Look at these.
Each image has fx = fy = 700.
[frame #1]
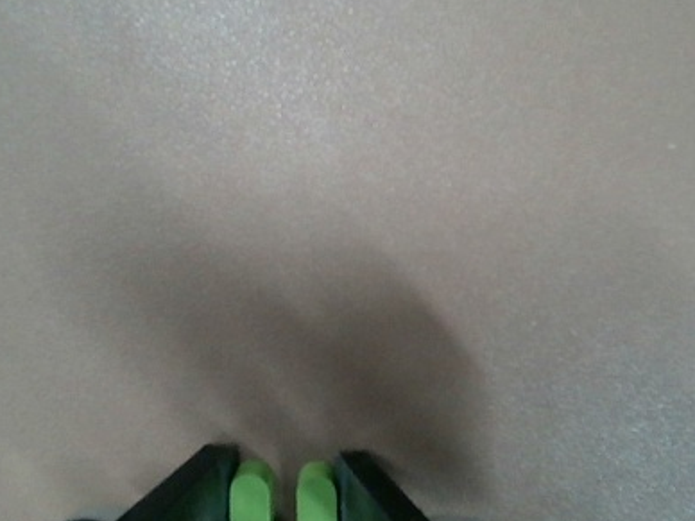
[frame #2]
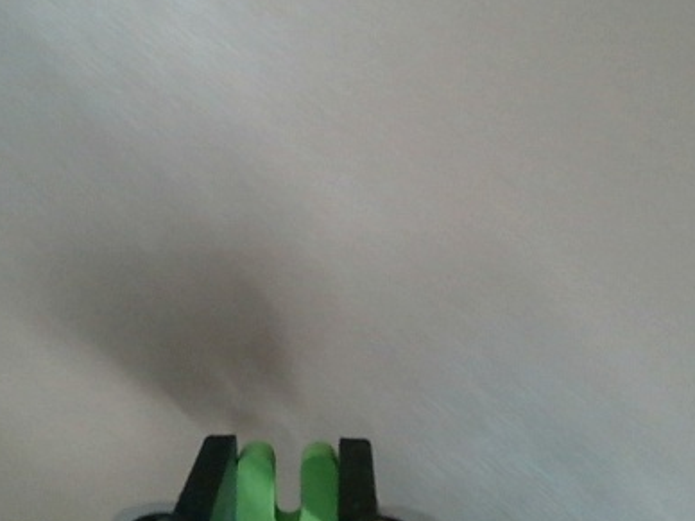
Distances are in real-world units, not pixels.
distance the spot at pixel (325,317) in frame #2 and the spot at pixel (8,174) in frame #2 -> Roughly 9.1 cm.
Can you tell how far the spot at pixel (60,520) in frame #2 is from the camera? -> Roughly 19.0 cm.
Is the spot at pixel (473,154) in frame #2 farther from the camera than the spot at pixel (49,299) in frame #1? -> Yes.
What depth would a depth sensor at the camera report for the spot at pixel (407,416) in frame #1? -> Roughly 15.3 cm.
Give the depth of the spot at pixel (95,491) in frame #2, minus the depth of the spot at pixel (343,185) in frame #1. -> 4.3 cm.
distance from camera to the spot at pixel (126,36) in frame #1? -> Roughly 14.4 cm.
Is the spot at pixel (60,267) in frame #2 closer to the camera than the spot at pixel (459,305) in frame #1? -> No.
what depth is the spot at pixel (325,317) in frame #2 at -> Roughly 19.0 cm.
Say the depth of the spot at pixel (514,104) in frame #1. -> Roughly 14.4 cm.
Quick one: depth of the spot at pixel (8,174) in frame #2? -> Roughly 17.5 cm.
